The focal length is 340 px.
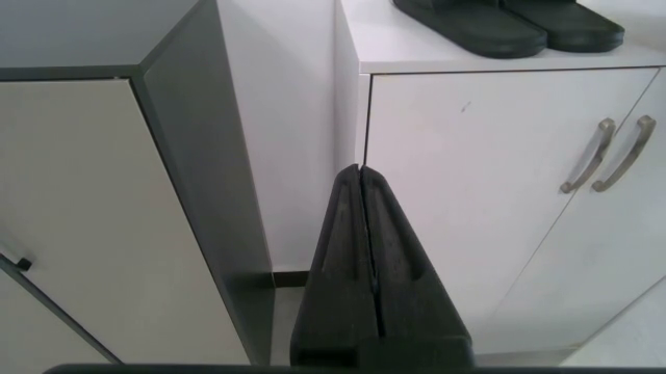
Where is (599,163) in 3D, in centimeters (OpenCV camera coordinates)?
(24.7, -2.6, 30.8)

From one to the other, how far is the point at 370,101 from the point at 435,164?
9.3cm

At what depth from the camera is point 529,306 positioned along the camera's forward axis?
1.754ft

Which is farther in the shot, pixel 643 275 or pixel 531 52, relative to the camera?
pixel 643 275

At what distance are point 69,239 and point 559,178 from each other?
0.515 meters

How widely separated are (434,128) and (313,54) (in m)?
0.267

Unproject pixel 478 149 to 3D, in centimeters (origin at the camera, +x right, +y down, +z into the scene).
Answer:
(13.1, -3.8, 30.1)

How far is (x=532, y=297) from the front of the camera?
513 mm

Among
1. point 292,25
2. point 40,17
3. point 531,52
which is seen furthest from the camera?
point 292,25

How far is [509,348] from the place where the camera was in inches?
25.96

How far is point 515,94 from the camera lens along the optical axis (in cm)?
26.5

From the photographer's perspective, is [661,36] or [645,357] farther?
[645,357]

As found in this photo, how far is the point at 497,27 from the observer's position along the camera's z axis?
0.253m

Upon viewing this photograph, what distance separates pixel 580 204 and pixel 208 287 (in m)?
0.451

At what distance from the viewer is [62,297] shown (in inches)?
17.04

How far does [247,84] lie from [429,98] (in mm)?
329

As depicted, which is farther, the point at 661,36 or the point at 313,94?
the point at 313,94

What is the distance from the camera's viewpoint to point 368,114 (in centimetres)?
27.1

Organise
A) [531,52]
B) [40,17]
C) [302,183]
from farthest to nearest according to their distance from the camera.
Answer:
[302,183], [40,17], [531,52]

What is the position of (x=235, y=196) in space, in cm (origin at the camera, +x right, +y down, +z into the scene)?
(-14.5, 0.7, 50.9)

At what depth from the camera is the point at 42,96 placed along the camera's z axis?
0.826 feet

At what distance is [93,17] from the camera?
12.54 inches

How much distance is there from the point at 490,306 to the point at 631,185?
0.264m
